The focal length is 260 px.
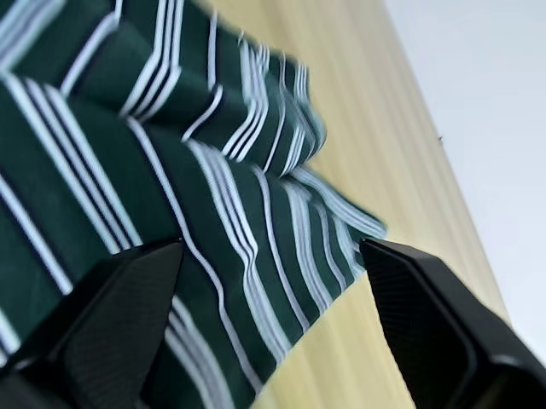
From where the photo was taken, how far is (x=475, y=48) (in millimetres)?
534

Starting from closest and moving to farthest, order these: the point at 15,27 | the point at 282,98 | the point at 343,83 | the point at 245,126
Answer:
the point at 15,27 → the point at 245,126 → the point at 282,98 → the point at 343,83

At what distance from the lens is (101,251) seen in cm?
8.2

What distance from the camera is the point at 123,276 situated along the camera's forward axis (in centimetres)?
6.3

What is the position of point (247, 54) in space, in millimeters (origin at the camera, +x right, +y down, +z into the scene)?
(-16, -107, 167)

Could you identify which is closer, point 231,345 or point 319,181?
point 231,345

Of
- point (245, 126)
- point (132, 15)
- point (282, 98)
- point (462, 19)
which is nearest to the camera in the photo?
point (132, 15)

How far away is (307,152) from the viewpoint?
18.7 centimetres

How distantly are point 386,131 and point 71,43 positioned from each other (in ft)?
1.150

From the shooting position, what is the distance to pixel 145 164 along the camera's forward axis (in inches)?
3.82

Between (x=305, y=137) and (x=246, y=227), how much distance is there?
3.83 inches

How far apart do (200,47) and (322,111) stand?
4.80 inches

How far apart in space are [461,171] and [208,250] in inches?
26.30

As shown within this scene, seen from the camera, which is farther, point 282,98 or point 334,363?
point 282,98

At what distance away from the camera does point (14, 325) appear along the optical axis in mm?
64

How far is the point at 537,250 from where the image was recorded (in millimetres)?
515

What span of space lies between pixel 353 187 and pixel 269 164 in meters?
0.105

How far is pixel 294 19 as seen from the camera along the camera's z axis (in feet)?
0.800

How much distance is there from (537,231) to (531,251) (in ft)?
0.144

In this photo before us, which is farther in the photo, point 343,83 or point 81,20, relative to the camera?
point 343,83

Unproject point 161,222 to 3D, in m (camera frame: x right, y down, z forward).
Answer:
(-0.042, 0.001, 0.098)

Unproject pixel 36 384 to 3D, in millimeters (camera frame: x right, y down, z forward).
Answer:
(-41, 28, 44)

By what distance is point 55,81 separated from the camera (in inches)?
3.37
